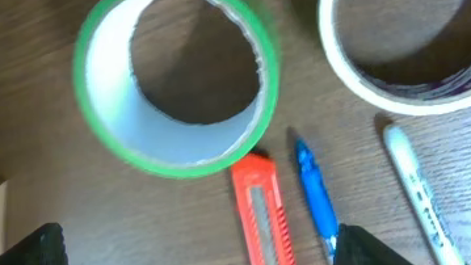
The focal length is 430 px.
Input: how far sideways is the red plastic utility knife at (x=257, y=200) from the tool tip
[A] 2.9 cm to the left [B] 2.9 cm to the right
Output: B
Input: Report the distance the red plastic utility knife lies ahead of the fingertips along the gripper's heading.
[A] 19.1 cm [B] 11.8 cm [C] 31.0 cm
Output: B
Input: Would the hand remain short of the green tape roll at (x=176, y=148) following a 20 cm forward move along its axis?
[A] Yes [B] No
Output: B
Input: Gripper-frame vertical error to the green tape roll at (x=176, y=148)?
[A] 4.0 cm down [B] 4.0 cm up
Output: A
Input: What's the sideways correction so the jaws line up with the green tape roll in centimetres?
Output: 1.4 cm to the left
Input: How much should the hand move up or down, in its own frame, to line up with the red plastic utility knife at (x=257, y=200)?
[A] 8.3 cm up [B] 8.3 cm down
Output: B
